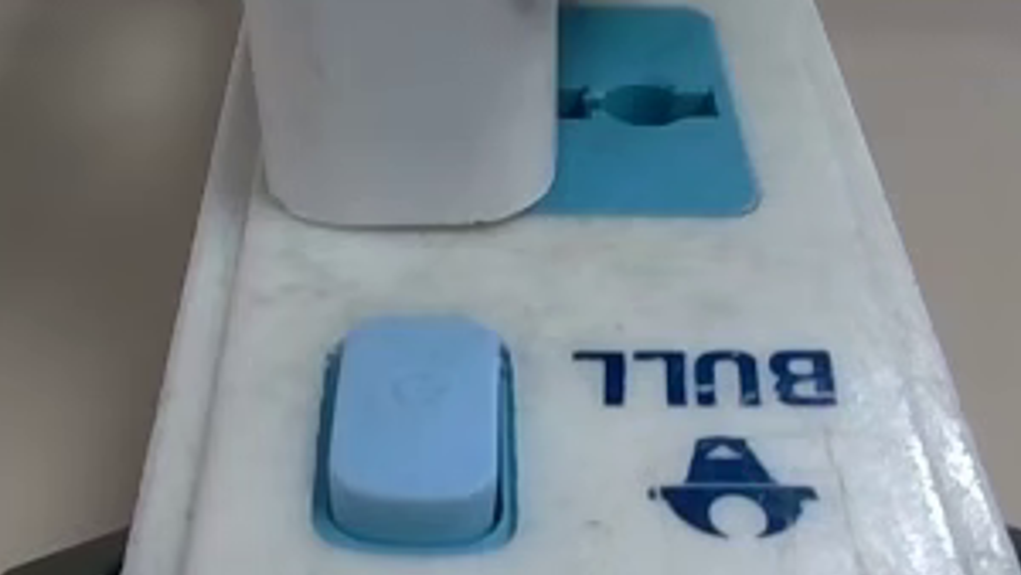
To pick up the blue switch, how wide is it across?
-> 1.3 centimetres
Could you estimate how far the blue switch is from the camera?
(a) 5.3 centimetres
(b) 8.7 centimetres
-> (b) 8.7 centimetres
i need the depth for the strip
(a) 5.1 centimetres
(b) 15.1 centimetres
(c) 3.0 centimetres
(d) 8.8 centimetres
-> (d) 8.8 centimetres
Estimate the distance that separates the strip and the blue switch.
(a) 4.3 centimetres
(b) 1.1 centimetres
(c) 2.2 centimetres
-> (b) 1.1 centimetres
